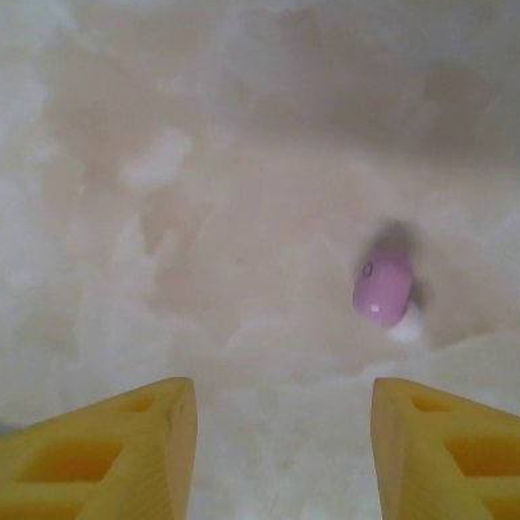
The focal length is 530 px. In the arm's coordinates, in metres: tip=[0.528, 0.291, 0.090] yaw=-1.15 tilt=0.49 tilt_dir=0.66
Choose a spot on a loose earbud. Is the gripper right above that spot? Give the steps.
Loose earbud: pixel (384, 285)
Spot straight below the gripper: (311, 322)
Error right in the picture ~ 0.021 m
Error up in the picture ~ 0.013 m
Picture right, in the arm's axes = (cos(yaw), sin(yaw)) = (cos(-1.15), sin(-1.15)) = (0.408, -0.913)
Picture up, in the arm's axes = (-sin(yaw), cos(yaw)) = (0.913, 0.408)
Move = error right * picture right + error up * picture up = 0.021 * (0.408, -0.913) + 0.013 * (0.913, 0.408) = (0.020, -0.014) m
New position = tip + move = (0.528, 0.291) + (0.020, -0.014) = (0.548, 0.277) m
Length of the move = sqrt(0.020**2 + (-0.014)**2) = 0.024 m
Lined up (within 0.02 m)? 0.024 >= 0.02, so no
